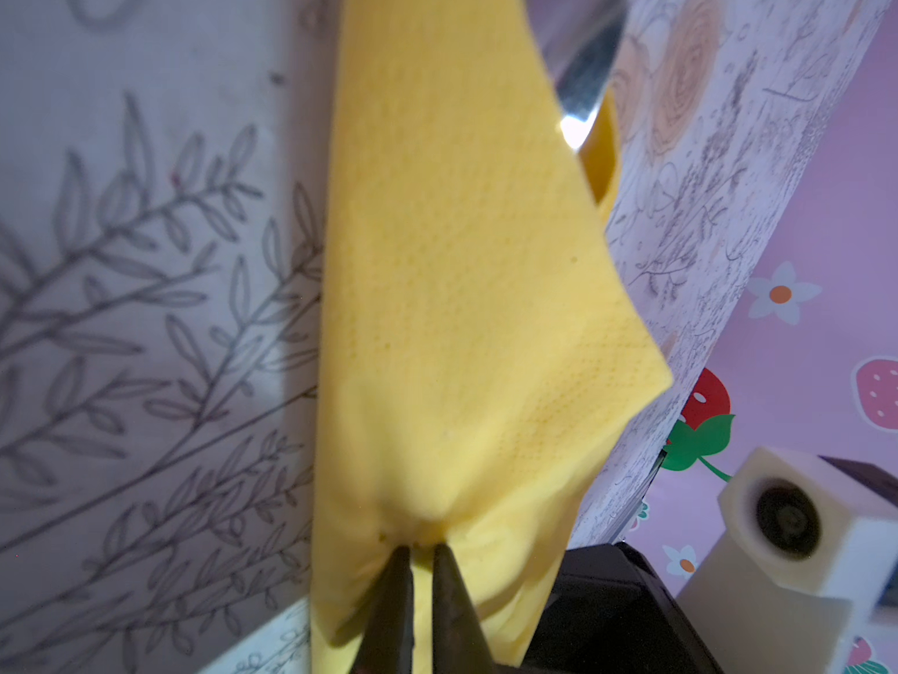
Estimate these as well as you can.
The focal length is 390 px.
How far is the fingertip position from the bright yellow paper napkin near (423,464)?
32 millimetres
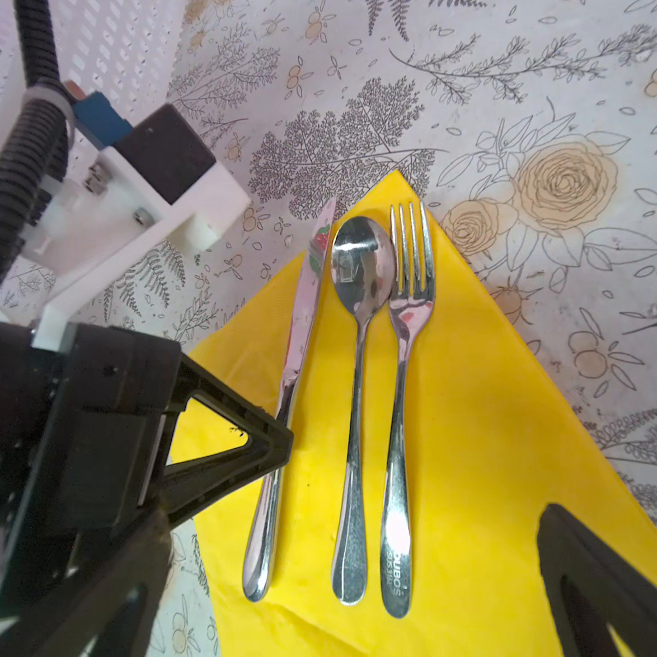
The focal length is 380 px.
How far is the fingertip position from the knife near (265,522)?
113 millimetres
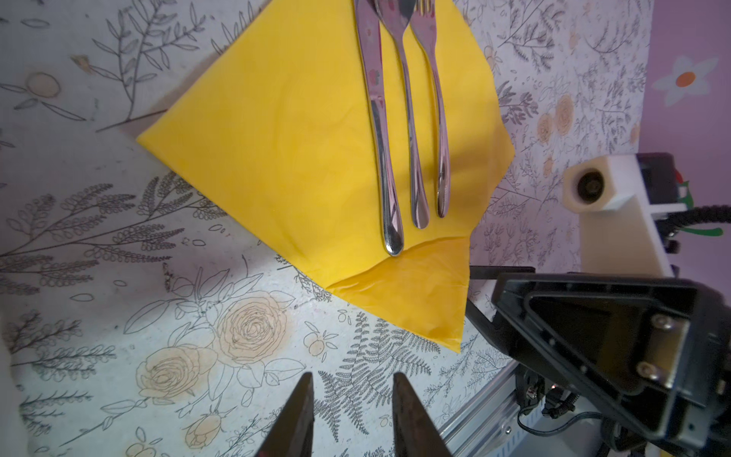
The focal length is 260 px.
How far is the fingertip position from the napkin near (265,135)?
115 millimetres
